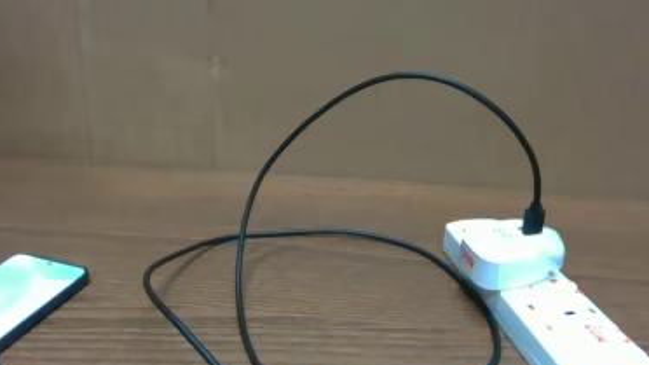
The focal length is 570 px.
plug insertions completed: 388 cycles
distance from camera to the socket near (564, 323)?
367 mm
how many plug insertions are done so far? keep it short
388 cycles
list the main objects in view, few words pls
phone, cable, charger, power strip, wooden table
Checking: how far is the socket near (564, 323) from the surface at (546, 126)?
282 mm
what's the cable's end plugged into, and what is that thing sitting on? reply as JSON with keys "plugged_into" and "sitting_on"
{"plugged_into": "charger", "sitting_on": "power strip"}
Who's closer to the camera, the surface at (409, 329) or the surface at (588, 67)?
The surface at (409, 329)
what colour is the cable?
The cable is black.
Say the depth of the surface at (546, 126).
594 mm
